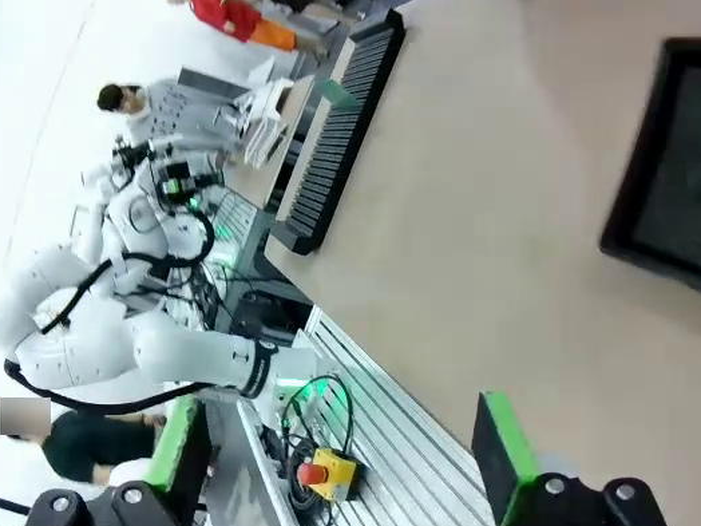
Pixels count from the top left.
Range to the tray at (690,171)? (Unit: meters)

Approximately 0.28m

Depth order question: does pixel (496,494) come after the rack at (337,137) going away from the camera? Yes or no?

No

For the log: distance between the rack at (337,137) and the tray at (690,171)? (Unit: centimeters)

Approximately 69cm

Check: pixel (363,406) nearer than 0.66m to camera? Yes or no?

No

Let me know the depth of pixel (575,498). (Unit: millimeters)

Approximately 91mm

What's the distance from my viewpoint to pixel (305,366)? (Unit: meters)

Approximately 1.03m

